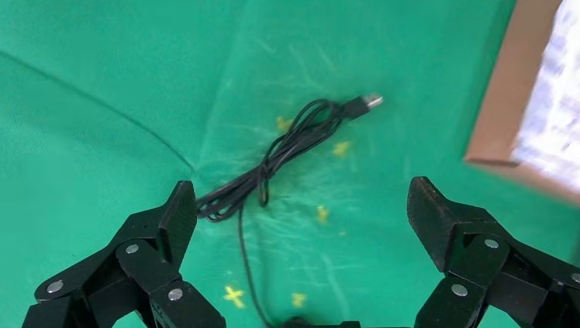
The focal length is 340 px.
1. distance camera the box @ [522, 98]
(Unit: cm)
32.1 centimeters.
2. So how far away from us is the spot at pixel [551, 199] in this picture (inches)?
15.1 inches.
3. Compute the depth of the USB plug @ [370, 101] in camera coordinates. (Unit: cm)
30.0 centimeters.
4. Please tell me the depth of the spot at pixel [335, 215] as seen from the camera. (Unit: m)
0.306 meters.
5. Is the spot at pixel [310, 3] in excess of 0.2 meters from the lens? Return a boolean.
True
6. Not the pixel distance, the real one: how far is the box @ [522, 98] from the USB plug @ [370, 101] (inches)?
5.8 inches.
